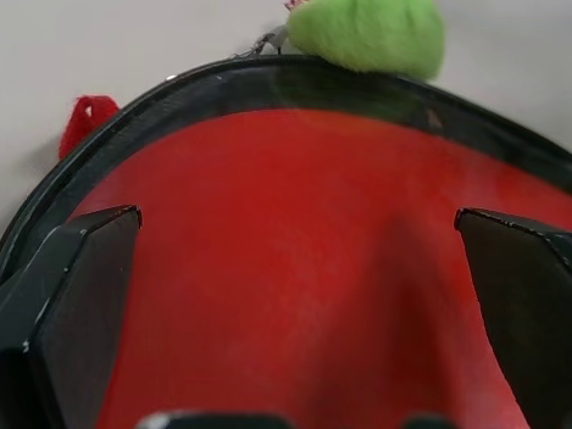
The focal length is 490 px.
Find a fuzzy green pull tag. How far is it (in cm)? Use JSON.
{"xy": [370, 24], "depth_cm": 14.7}
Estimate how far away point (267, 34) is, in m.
0.202
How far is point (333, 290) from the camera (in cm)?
10.9
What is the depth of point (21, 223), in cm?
10.1
